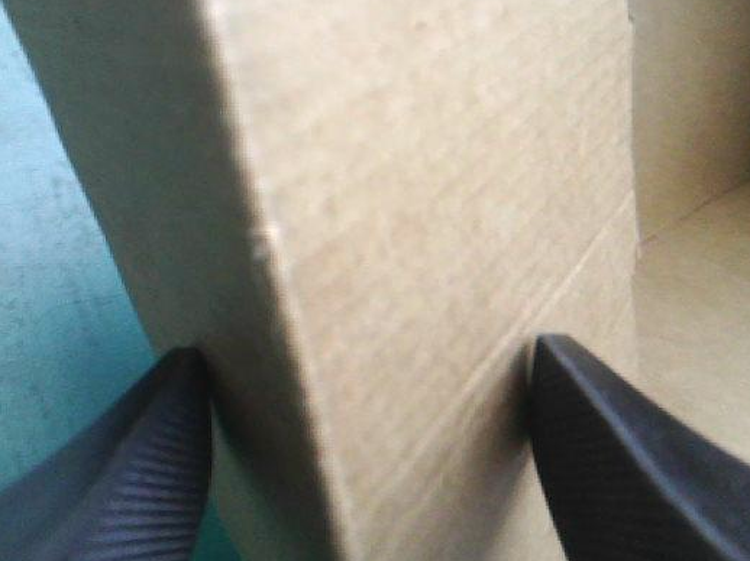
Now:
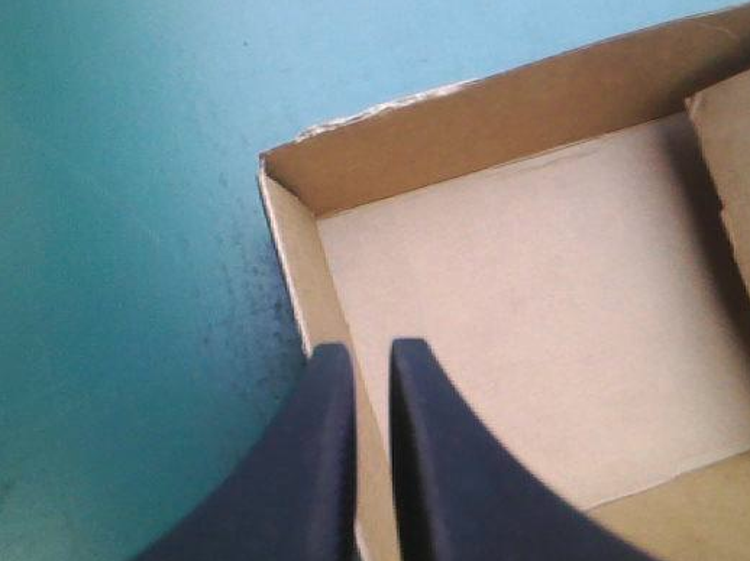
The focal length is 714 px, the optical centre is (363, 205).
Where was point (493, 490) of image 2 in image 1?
on the gripper
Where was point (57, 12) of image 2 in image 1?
out of view
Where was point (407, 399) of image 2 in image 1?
on the gripper
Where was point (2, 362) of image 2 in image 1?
out of view
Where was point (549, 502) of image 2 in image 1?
on the gripper
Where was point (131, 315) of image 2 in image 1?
out of view
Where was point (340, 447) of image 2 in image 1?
on the gripper
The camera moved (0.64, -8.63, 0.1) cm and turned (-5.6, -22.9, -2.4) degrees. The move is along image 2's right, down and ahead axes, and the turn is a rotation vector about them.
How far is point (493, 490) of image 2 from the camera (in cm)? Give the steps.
Match in image 1: it moves with the camera, so can't triangulate
Depth ≈ 7.4 cm
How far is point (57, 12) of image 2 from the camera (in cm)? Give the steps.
Match in image 1: out of view, so can't triangulate
Depth ≈ 39.6 cm
